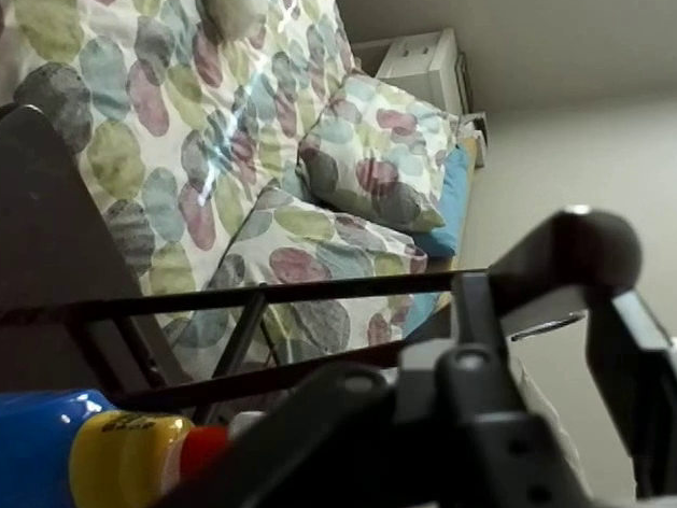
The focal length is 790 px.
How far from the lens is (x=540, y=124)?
3517mm

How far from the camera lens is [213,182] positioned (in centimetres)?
175.5

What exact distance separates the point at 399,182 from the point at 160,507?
222.6cm

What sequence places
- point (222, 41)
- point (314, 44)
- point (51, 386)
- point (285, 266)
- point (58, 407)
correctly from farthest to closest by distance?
point (314, 44), point (222, 41), point (285, 266), point (51, 386), point (58, 407)

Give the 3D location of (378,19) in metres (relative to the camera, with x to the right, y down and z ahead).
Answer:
(0.181, -1.054, 3.516)

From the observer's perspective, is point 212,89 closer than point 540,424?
No

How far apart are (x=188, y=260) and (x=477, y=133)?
186.4cm

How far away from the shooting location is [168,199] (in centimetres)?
156.0

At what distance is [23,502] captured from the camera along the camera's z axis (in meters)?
0.377

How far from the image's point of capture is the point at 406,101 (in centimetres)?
282.0

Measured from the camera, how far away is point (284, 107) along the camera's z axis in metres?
2.260

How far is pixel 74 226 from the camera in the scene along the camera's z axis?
0.633 m

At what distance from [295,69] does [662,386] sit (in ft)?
7.672

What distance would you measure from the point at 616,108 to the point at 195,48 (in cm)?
228.7

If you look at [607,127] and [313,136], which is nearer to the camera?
[313,136]

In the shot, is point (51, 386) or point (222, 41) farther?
point (222, 41)

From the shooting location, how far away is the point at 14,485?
37.7cm

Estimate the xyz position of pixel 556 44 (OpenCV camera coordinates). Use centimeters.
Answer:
(95.8, -92.0, 337.3)

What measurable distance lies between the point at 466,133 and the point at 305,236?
1414mm

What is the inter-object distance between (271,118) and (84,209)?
1527 millimetres

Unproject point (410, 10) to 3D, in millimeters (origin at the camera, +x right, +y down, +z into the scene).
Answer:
(321, -1081, 3452)

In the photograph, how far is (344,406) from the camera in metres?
0.114

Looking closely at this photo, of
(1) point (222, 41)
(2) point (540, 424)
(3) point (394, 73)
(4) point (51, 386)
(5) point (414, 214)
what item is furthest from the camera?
(3) point (394, 73)
